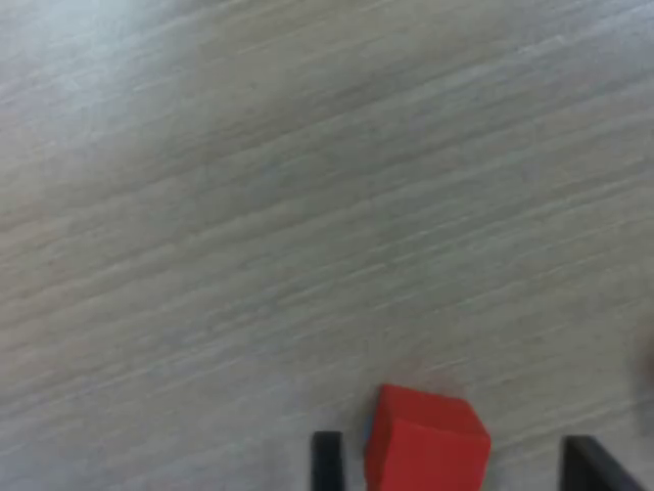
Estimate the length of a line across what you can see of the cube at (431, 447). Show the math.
Physical size ≈ 3.2 cm
Edge pixels: (370, 435), (487, 459)
Size in pixels = √((487 - 370)² + (459 - 435)²) = 119 px
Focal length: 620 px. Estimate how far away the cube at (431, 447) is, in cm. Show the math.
Distance from the camera = focal length · physical size / size in pixels = 620 · 3.2 / 119 = 16.7 cm
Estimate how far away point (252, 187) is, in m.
0.171
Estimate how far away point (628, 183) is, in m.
0.172
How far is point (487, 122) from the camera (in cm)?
16.9
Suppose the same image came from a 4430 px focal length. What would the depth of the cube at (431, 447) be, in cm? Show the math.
Distance from the camera = focal length · physical size / size in pixels = 4430 · 3.2 / 119 = 119.1 cm
